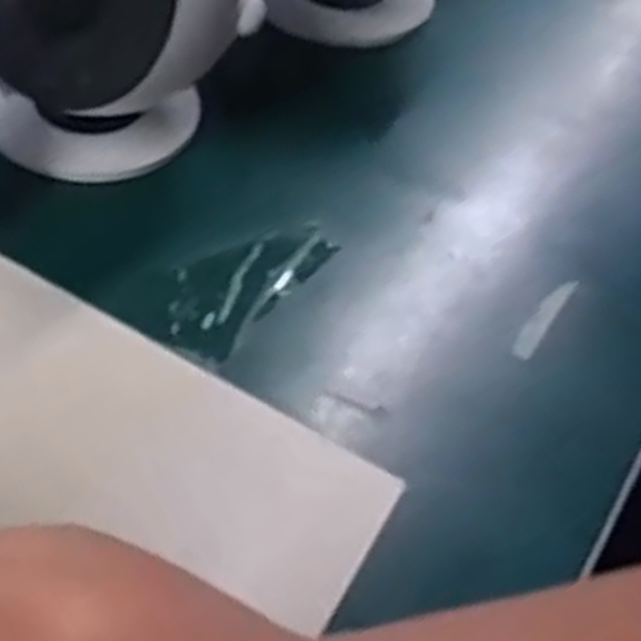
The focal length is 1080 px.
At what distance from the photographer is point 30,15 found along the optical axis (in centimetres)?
37.5

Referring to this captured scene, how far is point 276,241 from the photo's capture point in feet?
1.383

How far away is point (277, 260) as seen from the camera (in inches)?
16.32

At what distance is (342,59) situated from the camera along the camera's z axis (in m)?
0.535

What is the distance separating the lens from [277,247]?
1.372 feet

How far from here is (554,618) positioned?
27.6 cm

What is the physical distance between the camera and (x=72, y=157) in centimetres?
42.5

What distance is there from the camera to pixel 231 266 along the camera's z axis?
410 mm

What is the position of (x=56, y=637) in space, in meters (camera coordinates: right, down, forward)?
(-0.035, 0.042, 0.144)

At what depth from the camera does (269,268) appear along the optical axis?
0.410m
